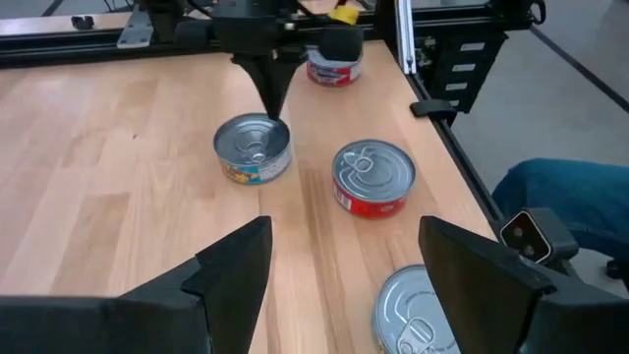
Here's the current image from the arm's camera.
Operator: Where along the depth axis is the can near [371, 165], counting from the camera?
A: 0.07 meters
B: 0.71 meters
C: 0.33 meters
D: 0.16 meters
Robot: C
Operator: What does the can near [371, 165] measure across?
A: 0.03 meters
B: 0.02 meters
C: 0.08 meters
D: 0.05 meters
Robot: C
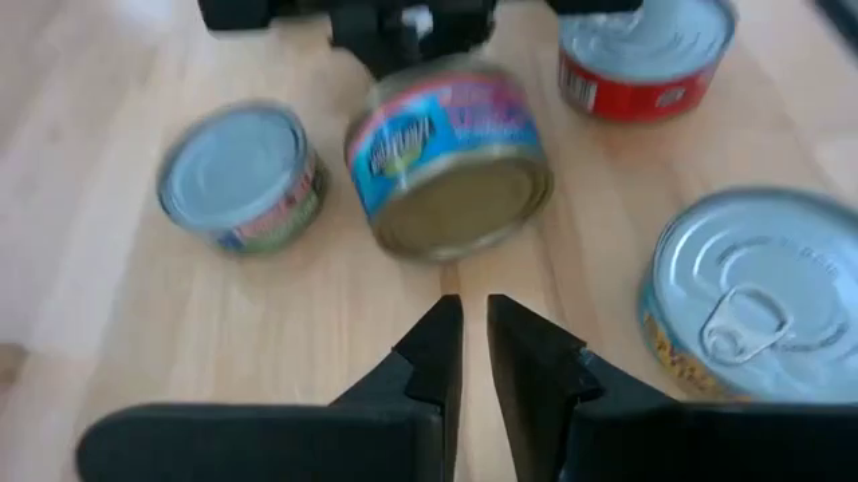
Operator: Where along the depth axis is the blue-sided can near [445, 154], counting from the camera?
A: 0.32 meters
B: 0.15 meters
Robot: B
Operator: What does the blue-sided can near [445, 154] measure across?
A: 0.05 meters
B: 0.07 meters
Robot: B
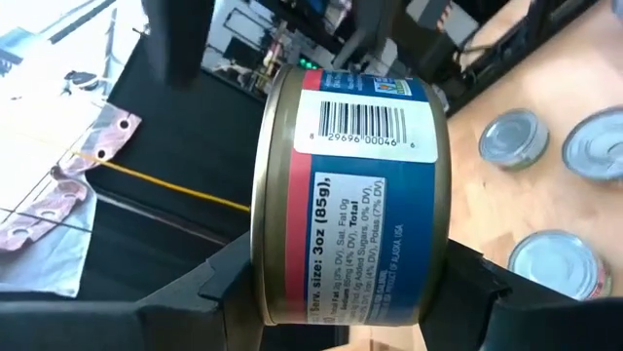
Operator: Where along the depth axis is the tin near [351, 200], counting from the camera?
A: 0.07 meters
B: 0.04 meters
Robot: A
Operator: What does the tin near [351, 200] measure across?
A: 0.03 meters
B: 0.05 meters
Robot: B
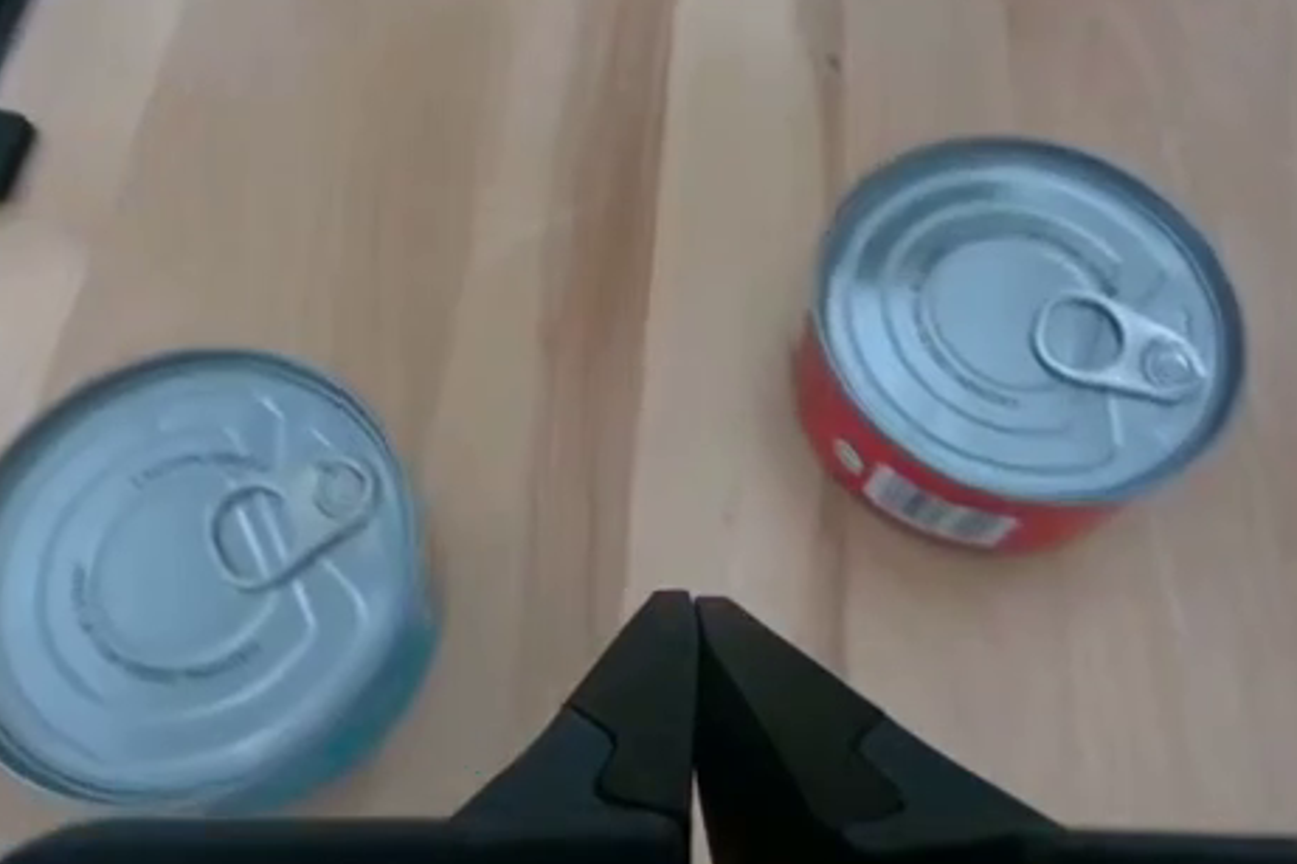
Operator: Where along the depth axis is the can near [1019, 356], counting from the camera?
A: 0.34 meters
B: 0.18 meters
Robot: B
